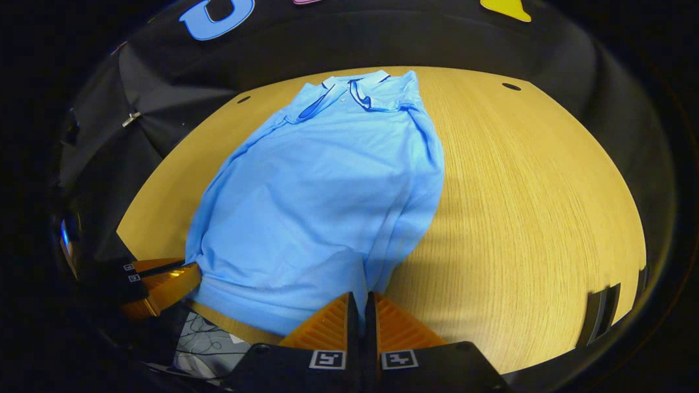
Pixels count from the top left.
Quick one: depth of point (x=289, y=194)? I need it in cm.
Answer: approx. 22.4 cm
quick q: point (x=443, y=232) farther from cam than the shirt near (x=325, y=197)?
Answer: no
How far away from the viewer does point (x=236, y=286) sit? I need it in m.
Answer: approx. 0.158 m
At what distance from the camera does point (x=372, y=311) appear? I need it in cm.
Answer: approx. 10.4 cm
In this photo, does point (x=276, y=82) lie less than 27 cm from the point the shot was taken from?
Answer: no
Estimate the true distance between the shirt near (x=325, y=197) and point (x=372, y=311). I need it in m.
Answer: approx. 0.134 m
